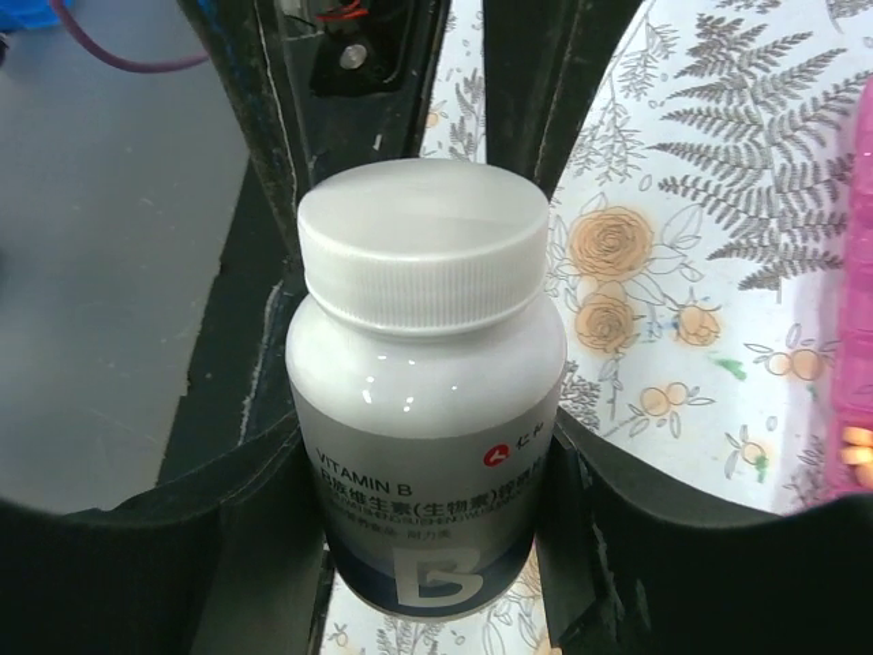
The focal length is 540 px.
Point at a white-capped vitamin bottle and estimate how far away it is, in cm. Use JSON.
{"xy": [426, 354], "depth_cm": 8.0}
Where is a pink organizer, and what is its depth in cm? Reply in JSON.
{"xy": [850, 440], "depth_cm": 19.6}
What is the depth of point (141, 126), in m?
0.434
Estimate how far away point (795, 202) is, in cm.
23.6
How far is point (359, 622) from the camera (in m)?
0.251
